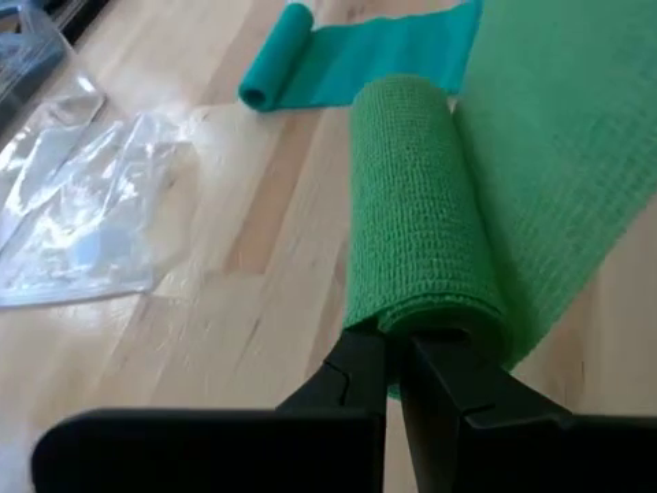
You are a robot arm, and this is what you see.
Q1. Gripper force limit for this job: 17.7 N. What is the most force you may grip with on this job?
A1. The grip force limit is 17.7 N.

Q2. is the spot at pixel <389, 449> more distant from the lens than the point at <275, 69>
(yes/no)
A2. no

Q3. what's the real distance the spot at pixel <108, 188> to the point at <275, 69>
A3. 6.8 inches

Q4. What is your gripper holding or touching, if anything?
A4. The textured green roll.

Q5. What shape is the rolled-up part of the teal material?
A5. It is a cylinder.

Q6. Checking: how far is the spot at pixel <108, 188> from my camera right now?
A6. 14.9 inches

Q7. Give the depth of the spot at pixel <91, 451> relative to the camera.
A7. 1.4 inches

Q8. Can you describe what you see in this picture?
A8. A black gripper is at a partly unrolled length of textured green material on a wooden surface, with a smaller teal roll behind it and clear plastic packaging to the left.

